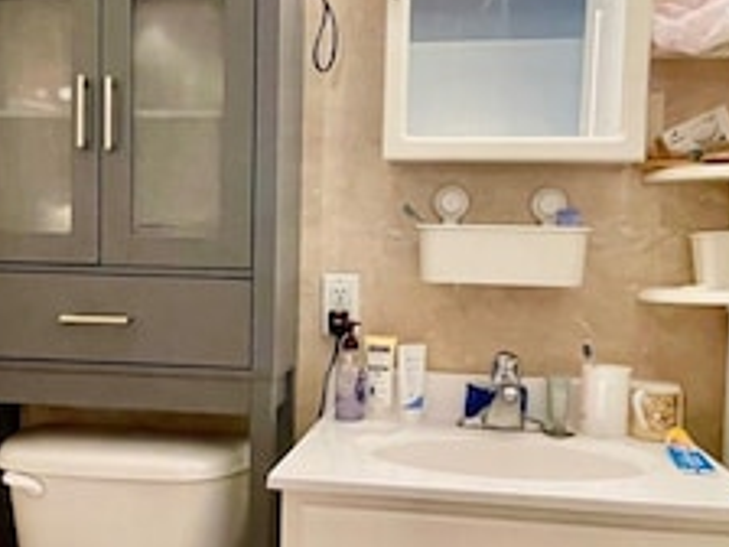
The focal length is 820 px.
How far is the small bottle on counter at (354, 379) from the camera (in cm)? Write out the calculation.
Endpoints: (354, 325), (349, 422)
Actual span ≈ 19.1 cm
Span in the image = √((354 − 349)² + (422 − 325)²) = 97 px
Depth = focal length × actual span ÷ span in the image = 820 × 19.1 ÷ 97 = 161.5 cm
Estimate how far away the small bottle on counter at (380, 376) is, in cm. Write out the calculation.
Endpoints: (382, 335), (382, 418)
Actual span ≈ 16.4 cm
Span in the image = 418 − 335 = 83 px
Depth = focal length × actual span ÷ span in the image = 820 × 16.4 ÷ 83 = 162.0 cm
